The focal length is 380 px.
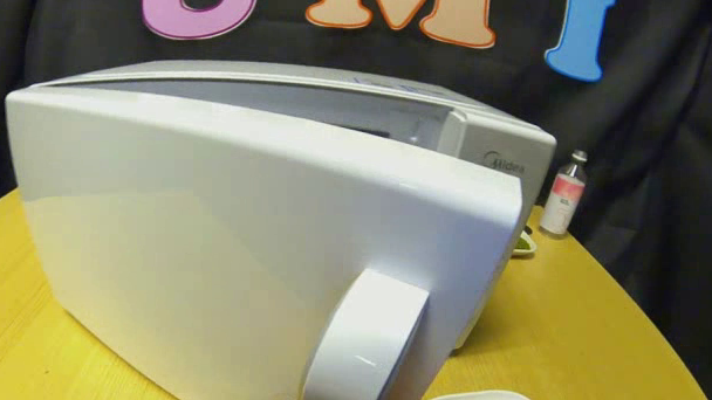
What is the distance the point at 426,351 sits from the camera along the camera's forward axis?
0.337ft

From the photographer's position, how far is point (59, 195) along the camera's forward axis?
0.557 feet

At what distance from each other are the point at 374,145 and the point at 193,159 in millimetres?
58

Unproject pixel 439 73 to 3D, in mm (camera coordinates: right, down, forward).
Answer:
(160, -277, 664)

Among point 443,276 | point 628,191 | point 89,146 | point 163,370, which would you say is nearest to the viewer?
point 443,276

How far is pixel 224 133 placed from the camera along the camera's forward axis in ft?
0.346

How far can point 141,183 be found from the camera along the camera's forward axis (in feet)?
0.424

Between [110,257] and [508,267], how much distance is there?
0.513 meters

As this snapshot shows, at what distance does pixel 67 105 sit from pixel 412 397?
0.684ft

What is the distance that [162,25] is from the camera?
2.102 ft

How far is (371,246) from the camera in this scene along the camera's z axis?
98mm

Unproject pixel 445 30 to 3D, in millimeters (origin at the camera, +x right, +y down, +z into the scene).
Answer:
(170, -362, 621)

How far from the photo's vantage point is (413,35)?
0.633 meters

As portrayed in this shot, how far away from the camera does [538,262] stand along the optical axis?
546 millimetres

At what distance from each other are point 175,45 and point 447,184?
791 mm

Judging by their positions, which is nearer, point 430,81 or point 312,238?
point 312,238

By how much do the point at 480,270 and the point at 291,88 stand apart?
200mm

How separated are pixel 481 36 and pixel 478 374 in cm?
63.5

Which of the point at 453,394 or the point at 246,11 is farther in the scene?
the point at 246,11

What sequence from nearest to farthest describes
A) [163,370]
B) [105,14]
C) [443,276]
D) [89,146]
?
[443,276] < [89,146] < [163,370] < [105,14]

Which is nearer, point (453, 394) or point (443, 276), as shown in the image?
point (443, 276)

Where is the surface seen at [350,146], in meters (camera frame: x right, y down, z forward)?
(-0.001, -0.016, 0.098)

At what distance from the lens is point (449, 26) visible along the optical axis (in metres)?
0.616
